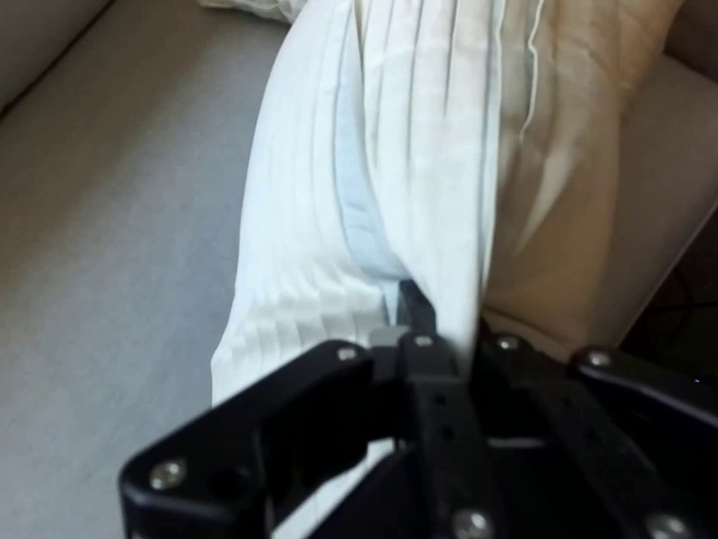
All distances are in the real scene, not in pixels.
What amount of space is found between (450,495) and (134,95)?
56.5 cm

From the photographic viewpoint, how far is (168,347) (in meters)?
0.51

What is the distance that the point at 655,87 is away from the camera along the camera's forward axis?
0.58 m

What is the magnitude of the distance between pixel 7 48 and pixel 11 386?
12.42 inches

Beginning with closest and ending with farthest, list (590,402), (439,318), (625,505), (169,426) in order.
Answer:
(625,505)
(590,402)
(439,318)
(169,426)

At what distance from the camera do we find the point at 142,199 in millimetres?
529

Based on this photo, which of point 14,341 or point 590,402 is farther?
point 14,341

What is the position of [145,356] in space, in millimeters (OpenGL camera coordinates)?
(-203, -83, -511)

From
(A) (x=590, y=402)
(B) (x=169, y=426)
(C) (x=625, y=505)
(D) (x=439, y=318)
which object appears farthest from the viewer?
(B) (x=169, y=426)

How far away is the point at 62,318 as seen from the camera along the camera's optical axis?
0.51 m

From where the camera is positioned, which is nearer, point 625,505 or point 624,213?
point 625,505

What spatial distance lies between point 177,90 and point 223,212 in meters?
0.13

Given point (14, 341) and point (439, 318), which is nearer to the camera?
point (439, 318)

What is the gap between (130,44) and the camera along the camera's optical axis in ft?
1.80

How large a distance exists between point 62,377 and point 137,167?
215 mm

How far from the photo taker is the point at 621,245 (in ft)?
1.81

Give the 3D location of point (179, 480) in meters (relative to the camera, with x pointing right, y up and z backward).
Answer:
(-0.028, -0.033, -0.083)

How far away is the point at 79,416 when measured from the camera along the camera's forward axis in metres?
0.50

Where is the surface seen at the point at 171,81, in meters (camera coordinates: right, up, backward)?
(-0.190, 0.191, -0.545)

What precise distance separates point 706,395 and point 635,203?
1.626ft

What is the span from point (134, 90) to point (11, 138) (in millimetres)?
131

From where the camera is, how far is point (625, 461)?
0.274 ft

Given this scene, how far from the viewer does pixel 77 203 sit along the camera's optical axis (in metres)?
0.53
